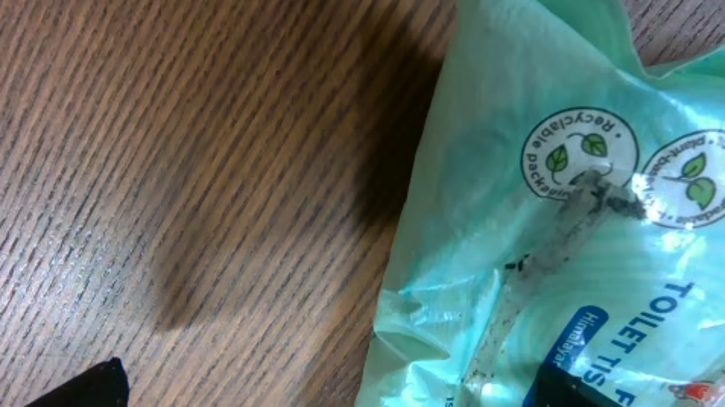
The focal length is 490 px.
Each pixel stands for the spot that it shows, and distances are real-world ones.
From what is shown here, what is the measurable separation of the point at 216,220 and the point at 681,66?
0.098 metres

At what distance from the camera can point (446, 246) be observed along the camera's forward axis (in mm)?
94

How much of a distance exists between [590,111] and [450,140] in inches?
0.90

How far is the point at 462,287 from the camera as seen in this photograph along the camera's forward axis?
9.8 cm

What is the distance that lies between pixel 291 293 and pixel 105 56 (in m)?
0.062

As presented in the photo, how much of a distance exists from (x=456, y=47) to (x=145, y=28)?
0.057 meters

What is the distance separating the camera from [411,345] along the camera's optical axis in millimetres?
102

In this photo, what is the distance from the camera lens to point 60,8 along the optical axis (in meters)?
0.085

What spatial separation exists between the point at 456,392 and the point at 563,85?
0.206 ft

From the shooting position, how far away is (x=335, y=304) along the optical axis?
0.115 m

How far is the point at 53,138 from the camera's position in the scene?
9.3 centimetres

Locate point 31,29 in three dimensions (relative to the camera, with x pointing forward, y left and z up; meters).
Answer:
(0.086, 0.061, 0.032)

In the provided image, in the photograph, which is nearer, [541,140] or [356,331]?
[541,140]

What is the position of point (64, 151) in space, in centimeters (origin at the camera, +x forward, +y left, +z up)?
(9.4, 5.9, 1.0)

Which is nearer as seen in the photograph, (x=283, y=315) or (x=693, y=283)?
(x=693, y=283)

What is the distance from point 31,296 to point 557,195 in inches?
4.35

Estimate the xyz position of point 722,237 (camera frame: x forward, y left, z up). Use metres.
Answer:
(0.088, -0.061, -0.006)

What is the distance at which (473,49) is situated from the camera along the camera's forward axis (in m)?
0.086

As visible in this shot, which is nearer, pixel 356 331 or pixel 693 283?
pixel 693 283

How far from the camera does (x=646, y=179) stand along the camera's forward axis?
84mm

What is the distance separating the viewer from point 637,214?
0.086 metres
